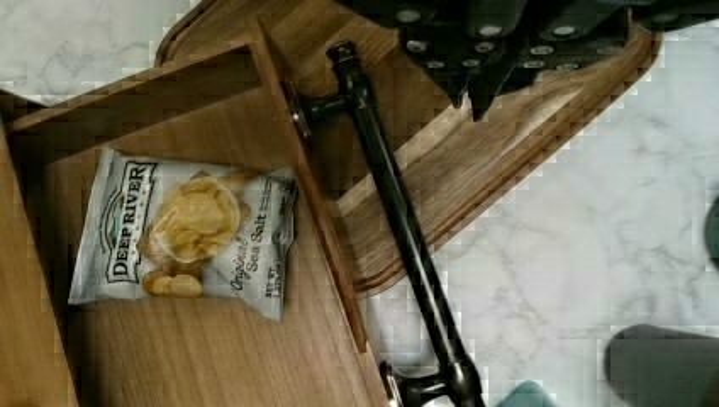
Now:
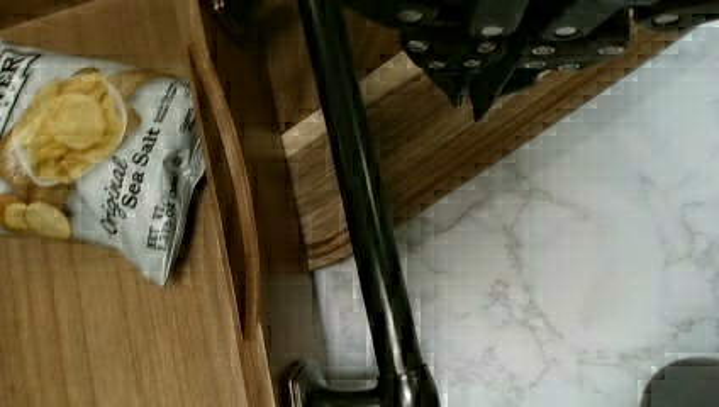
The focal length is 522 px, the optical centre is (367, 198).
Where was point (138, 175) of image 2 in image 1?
[256, 248]
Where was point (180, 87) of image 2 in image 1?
[274, 183]
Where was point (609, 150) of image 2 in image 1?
[565, 190]
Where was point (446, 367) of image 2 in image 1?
[471, 352]
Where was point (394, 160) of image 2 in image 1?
[420, 212]
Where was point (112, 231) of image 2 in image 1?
[238, 288]
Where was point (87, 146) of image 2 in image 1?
[214, 231]
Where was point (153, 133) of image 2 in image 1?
[261, 217]
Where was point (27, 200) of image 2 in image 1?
[173, 274]
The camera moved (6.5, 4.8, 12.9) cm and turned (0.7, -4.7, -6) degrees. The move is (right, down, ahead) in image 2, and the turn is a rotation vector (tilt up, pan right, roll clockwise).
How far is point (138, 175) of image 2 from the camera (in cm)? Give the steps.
Match in image 1: (256, 248)
Lens distortion: small
Corrected for the turn = (256, 248) rotated by (-0.7, 4.7, 6) degrees = (295, 244)
Disparity in x = 295 − 138 = 157 px
Pixels from centre = 295 − 367 = -72 px
Depth = (focal length × move right − pixels from centre × move ahead) ÷ disparity = (522 × 6.5 − (-72) × 12.9) ÷ 157 = (3393 − (-928.8)) ÷ 157 = 4321.8 ÷ 157 = 27.5 cm
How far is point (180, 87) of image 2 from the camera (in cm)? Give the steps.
Match in image 1: (274, 183)
Lens distortion: small
Corrected for the turn = (274, 183) rotated by (-0.7, 4.7, 6) degrees = (319, 182)
Disparity in x = 319 − 180 = 139 px
Pixels from centre = 319 − 367 = -48 px
Depth = (focal length × move right − pixels from centre × move ahead) ÷ disparity = (522 × 6.5 − (-48) × 12.9) ÷ 139 = (3393 − (-619.2)) ÷ 139 = 4012.2 ÷ 139 = 28.9 cm
